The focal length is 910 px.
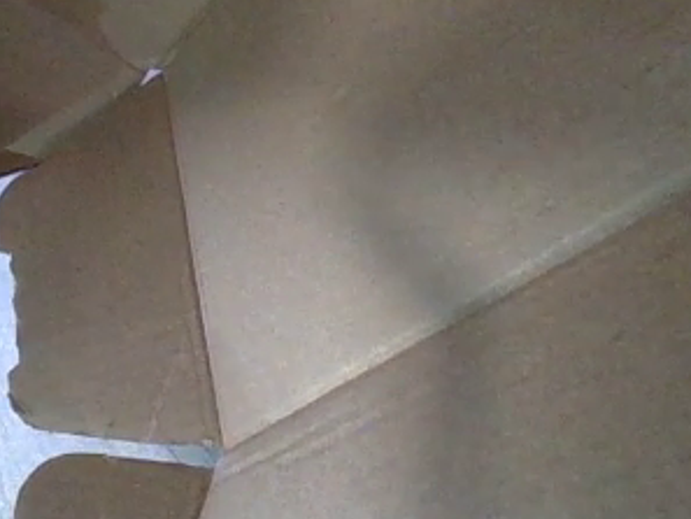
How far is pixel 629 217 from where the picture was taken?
0.107m

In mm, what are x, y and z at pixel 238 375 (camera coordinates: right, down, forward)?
(-21, 22, 173)

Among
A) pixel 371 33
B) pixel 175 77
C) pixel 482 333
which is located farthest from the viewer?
pixel 175 77

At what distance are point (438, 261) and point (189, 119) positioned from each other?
0.088 m

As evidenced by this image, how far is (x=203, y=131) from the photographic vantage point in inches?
7.56

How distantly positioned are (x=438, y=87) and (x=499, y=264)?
2.9 cm

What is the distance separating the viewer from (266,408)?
16.5 cm

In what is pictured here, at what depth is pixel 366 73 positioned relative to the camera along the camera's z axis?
0.148 metres

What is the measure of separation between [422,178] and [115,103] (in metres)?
0.113

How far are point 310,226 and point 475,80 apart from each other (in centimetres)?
4.3

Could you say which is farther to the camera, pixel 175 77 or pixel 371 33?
pixel 175 77

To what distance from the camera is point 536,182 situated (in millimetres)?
118

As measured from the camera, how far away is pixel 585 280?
0.362ft

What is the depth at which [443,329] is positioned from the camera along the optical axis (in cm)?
13.0

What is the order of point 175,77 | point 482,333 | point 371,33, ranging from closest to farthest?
point 482,333 < point 371,33 < point 175,77

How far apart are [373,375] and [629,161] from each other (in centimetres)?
5.2

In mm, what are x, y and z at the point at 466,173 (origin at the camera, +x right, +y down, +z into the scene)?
(17, -12, 128)

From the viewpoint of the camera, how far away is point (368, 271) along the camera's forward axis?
14.4 cm

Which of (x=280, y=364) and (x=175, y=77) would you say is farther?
(x=175, y=77)

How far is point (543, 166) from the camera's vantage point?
11.8 centimetres

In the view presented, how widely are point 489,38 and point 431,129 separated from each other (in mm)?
16

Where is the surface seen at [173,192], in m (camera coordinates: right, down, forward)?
(-0.039, -0.015, 0.202)

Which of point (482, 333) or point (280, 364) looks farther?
point (280, 364)
